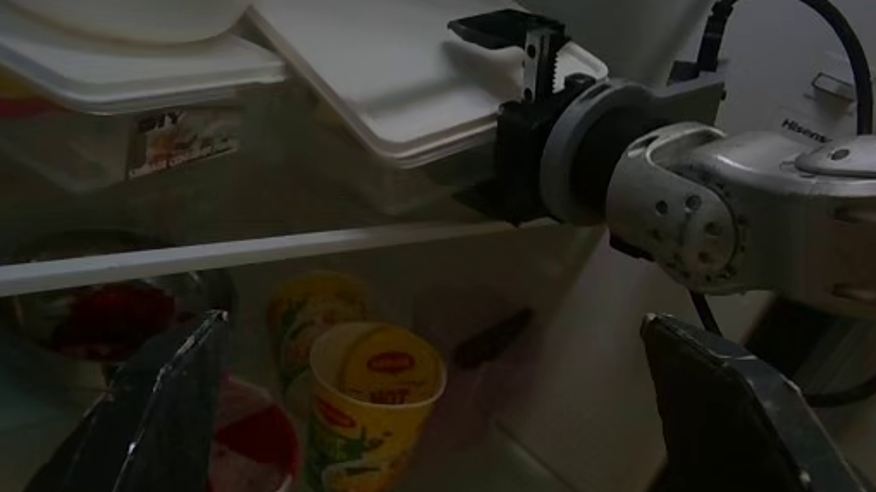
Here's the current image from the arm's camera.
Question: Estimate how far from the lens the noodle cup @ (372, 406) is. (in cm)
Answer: 40.5 cm

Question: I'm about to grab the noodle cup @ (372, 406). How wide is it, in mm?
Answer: 77 mm

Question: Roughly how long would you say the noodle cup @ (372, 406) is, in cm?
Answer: 11.9 cm

